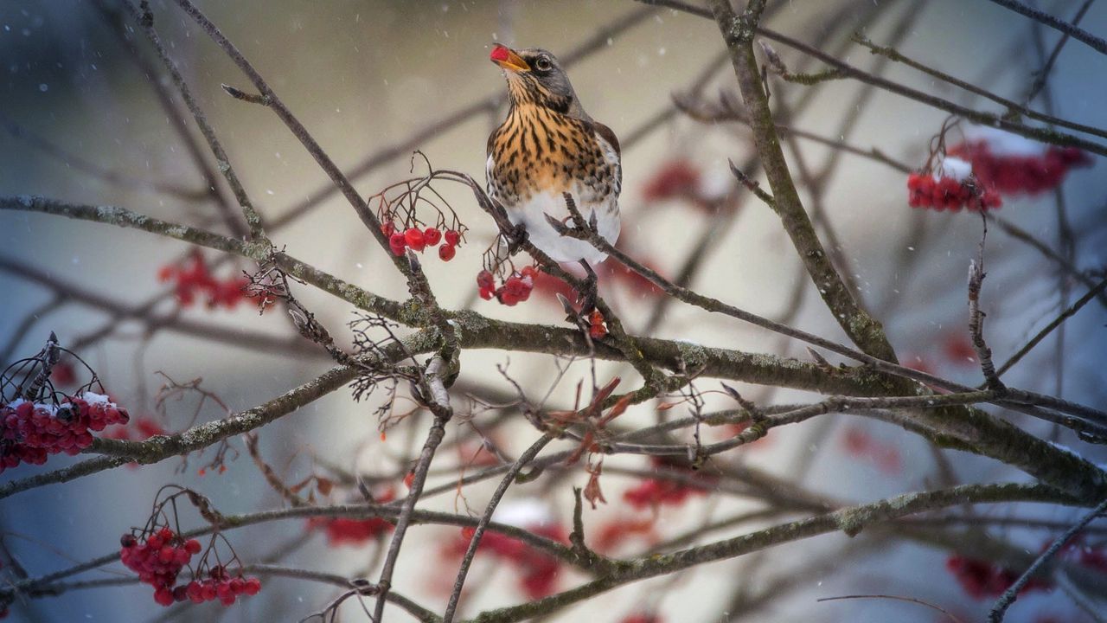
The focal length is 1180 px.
depth of the berry cluster located at x=1020, y=166 - 892 millimetres.
measured depth of the perched bird located at x=553, y=158 - 757 millimetres.
camera range to the surface at x=700, y=147 - 1147 millimetres.
the surface at x=279, y=63 depth (from camera) - 1210 millimetres.
the surface at x=398, y=61 range from camera - 1214 millimetres.
the surface at x=877, y=131 camera depth - 1149 millimetres.
measured distance the perched bird located at x=553, y=158 to the berry cluster located at x=1020, y=166 - 379 millimetres.
